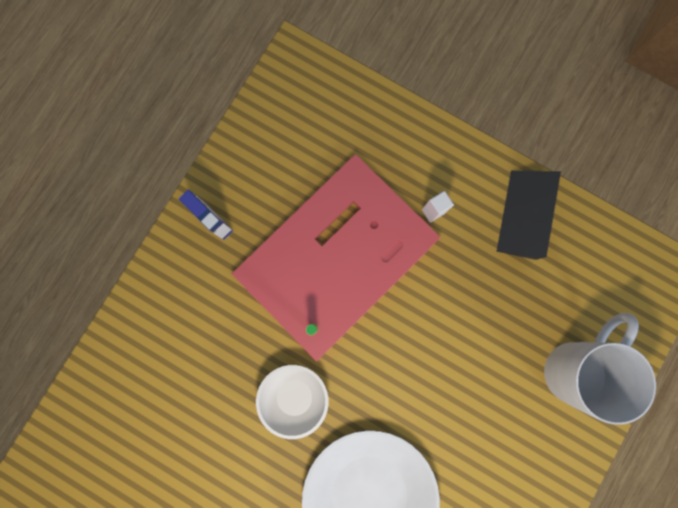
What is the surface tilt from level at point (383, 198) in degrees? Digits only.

0

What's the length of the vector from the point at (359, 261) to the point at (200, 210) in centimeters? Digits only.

19.1

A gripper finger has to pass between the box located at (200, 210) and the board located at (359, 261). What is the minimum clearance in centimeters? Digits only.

3.8

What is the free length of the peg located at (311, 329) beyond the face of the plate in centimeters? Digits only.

5.3

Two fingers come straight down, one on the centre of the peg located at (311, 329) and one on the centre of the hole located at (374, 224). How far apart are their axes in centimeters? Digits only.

14.2

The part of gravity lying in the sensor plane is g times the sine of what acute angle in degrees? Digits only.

6

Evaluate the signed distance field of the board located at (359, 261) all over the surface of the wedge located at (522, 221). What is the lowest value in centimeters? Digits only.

7.1

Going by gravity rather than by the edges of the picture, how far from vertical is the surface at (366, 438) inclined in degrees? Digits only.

53

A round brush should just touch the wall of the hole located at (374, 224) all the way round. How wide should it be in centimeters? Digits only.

1.0

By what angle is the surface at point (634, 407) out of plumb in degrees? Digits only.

1

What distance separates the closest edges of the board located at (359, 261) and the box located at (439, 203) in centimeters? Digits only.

0.6

